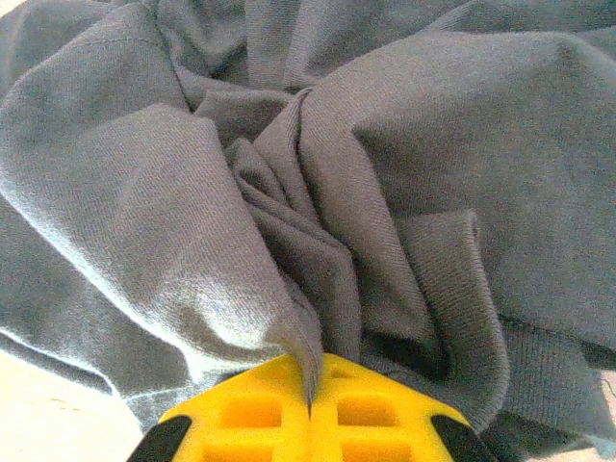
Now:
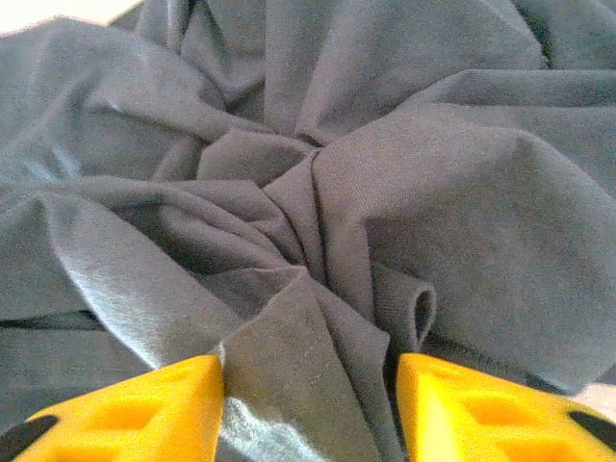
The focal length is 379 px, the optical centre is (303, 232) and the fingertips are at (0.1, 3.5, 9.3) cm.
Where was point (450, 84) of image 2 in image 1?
[459, 15]
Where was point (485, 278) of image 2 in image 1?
[525, 228]
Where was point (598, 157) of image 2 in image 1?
out of view
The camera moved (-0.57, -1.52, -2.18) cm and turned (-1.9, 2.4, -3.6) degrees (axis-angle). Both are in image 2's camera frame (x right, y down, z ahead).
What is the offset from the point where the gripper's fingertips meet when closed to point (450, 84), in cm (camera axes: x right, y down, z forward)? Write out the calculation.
In image 1: (459, 15)
Lens distortion: small
With the camera's turn undone = (459, 15) rotated by (1.9, -2.4, 3.6) degrees = (457, 12)
Disparity in y = 12 − 84 = -72 px
Pixels from centre = 12 − 232 = -220 px
Depth = (focal length × move down − pixels from centre × move ahead) ÷ disparity = (379 × (-1.52) − (-220) × (-2.18)) ÷ (-72) = (-576.08 − 479.6) ÷ (-72) = -1055.68 ÷ (-72) = 14.7 cm
Right of the camera = (x − centre x) × depth ÷ focal length = (450 − 303) × 14.7 ÷ 379 = 5.7 cm
Down from the camera = (y − centre y) × depth ÷ focal length = (84 − 232) × 14.7 ÷ 379 = -5.7 cm
From the fingertips = (right, down, depth) − fingertips = (5.7, -5.7, 14.7) − (0.1, 3.5, 9.3) = (5.6, -9.2, 5.4) cm
Would closing now pinch that exact spot? no
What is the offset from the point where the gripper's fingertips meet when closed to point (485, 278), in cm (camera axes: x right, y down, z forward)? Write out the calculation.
In image 1: (525, 228)
Lens distortion: small
With the camera's turn undone = (525, 228) rotated by (1.9, -2.4, 3.6) degrees = (504, 229)
Disparity in y = 229 − 278 = -49 px
Pixels from centre = 229 − 232 = -3 px
Depth = (focal length × move down − pixels from centre × move ahead) ÷ disparity = (379 × (-1.52) − (-3) × (-2.18)) ÷ (-49) = (-576.08 − 6.54) ÷ (-49) = -582.62 ÷ (-49) = 11.9 cm
Right of the camera = (x − centre x) × depth ÷ focal length = (485 − 303) × 11.9 ÷ 379 = 5.7 cm
Down from the camera = (y − centre y) × depth ÷ focal length = (278 − 232) × 11.9 ÷ 379 = 1.4 cm
From the fingertips = (right, down, depth) − fingertips = (5.7, 1.4, 11.9) − (0.1, 3.5, 9.3) = (5.6, -2.1, 2.6) cm
Would closing now pinch that exact spot? no
